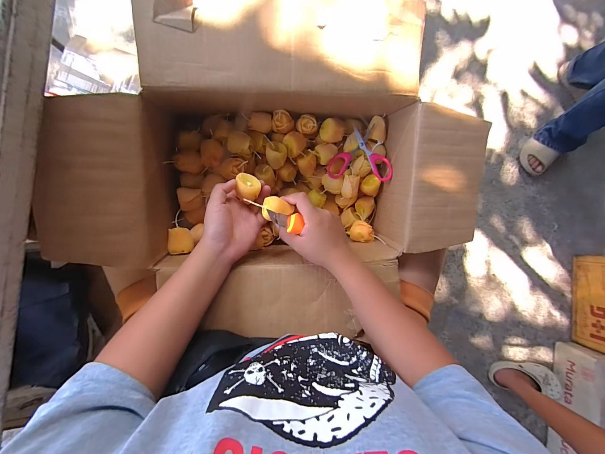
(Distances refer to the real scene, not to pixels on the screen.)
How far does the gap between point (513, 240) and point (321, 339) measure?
3.579ft

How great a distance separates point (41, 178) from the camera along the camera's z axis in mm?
307

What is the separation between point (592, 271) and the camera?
1000mm

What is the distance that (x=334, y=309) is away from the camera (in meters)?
0.413

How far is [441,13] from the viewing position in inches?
40.37

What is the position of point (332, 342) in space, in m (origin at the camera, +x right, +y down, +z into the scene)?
(0.037, 0.141, 0.325)

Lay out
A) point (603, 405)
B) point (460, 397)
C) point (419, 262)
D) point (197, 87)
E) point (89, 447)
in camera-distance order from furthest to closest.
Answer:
point (603, 405) > point (419, 262) > point (197, 87) > point (460, 397) > point (89, 447)

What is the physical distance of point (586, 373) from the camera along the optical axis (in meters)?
0.952

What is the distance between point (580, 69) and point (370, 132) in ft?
3.612

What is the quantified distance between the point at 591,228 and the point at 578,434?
75.8 centimetres

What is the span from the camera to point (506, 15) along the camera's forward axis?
3.388 feet

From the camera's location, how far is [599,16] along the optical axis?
3.390 feet

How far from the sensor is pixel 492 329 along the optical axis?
3.470 feet

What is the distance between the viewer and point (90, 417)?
0.780 ft

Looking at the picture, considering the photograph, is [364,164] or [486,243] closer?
[364,164]

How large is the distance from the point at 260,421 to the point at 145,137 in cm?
34.6

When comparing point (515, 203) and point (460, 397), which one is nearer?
point (460, 397)

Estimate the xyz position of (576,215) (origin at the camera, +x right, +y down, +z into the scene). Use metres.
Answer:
(1.099, -0.047, 1.069)

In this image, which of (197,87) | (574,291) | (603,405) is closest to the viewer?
(197,87)

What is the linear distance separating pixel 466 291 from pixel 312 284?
2.975ft

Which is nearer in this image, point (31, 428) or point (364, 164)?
point (31, 428)

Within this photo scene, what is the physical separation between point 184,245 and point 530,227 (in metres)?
1.241

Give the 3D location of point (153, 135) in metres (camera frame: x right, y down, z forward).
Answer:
(-0.205, -0.126, 0.367)
